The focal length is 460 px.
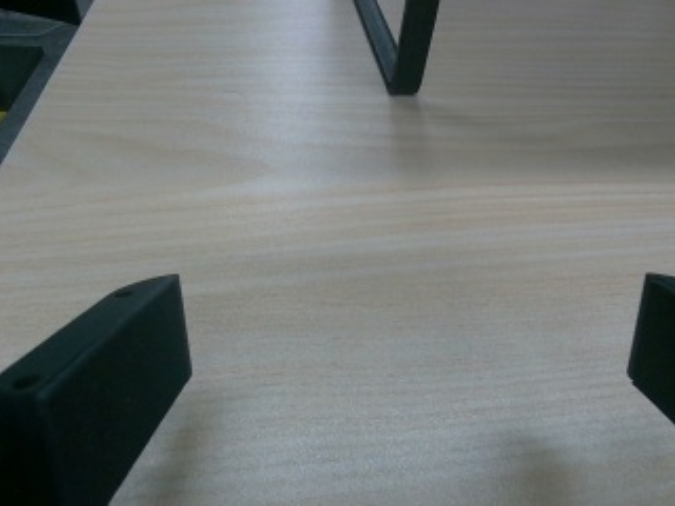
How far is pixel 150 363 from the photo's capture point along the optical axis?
8.3 centimetres

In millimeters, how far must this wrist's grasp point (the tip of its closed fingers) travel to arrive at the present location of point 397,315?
55

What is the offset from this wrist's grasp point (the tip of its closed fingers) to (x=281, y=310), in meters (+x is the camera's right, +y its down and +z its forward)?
(-0.037, 0.013, 0.051)

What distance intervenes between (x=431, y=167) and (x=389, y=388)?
0.393 feet

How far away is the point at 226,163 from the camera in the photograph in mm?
216

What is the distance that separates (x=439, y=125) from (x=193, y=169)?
0.131m

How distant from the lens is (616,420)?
142 millimetres

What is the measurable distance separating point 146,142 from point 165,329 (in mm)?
160

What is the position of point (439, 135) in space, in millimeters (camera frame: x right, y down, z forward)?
(55, -63, 242)

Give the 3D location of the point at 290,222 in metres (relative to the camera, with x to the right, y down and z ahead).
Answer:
(-0.019, -0.013, 0.193)

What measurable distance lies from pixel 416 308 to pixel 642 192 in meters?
0.147

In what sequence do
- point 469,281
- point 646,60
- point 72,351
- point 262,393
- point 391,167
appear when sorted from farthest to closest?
1. point 646,60
2. point 391,167
3. point 469,281
4. point 262,393
5. point 72,351

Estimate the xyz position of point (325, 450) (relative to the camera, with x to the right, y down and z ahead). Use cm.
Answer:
(-0.3, 5.7, 13.3)

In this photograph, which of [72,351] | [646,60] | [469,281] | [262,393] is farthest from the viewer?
[646,60]

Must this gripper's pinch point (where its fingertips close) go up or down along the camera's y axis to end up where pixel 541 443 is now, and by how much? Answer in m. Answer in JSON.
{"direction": "down", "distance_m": 0.051}

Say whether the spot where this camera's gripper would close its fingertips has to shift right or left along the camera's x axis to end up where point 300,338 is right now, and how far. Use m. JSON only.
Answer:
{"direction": "left", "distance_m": 0.030}

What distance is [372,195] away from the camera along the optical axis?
0.208 meters

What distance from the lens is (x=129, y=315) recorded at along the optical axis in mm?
78

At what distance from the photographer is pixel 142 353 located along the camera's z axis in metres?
0.081

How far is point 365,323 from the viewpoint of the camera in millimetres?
162

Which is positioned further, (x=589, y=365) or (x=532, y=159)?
(x=532, y=159)

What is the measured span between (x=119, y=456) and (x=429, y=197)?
16.6 cm

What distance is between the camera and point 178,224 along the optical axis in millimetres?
189

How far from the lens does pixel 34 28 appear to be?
135.9 cm

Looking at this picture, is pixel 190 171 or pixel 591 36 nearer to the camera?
pixel 190 171

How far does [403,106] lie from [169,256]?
15.4 cm
